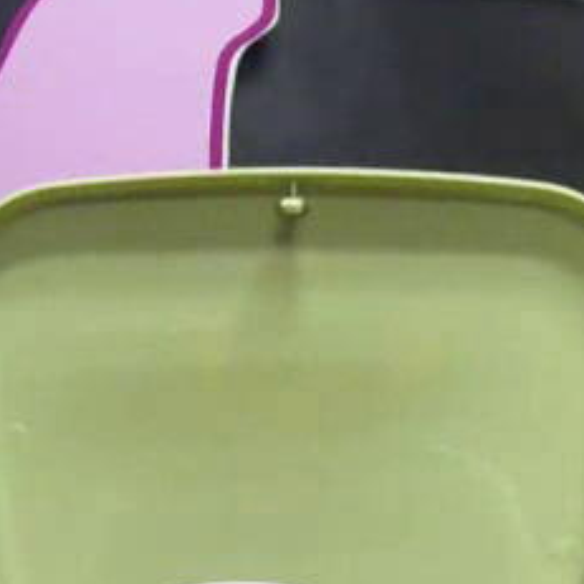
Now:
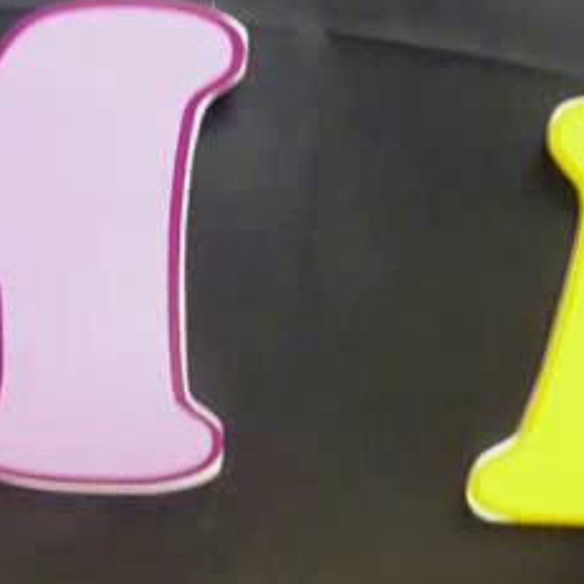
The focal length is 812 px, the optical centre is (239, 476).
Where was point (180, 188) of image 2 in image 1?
[220, 143]
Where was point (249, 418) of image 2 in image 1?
hidden
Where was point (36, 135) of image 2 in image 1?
[67, 97]
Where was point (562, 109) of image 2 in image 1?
out of view
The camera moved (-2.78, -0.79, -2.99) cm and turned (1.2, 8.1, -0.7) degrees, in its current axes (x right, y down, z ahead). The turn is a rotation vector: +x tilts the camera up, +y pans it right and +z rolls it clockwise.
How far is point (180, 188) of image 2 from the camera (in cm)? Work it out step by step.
Match in image 1: (220, 143)
Lens distortion: too large to triangulate
Depth ≈ 39.2 cm
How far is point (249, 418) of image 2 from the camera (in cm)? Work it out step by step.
Match in image 1: hidden, so can't triangulate
Depth ≈ 45.1 cm
